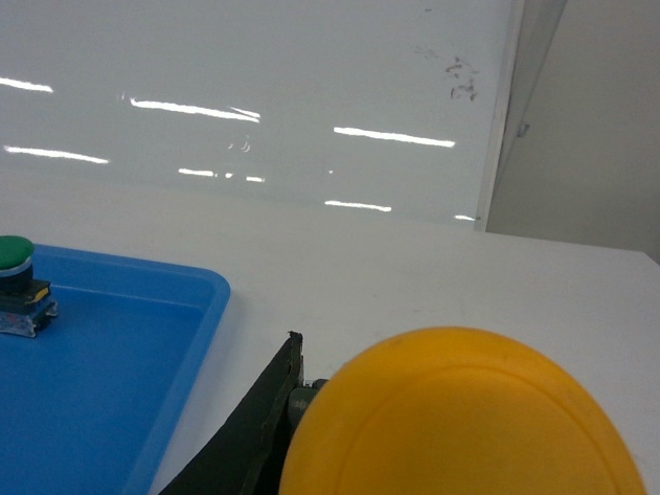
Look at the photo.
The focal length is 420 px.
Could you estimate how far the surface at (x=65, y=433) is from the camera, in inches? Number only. 10.9
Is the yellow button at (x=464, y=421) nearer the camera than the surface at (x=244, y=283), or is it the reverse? yellow button at (x=464, y=421)
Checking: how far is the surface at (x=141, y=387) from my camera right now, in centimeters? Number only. 31.4
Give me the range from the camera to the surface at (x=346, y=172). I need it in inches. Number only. 24.3
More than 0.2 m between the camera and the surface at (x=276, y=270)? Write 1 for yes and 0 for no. 1
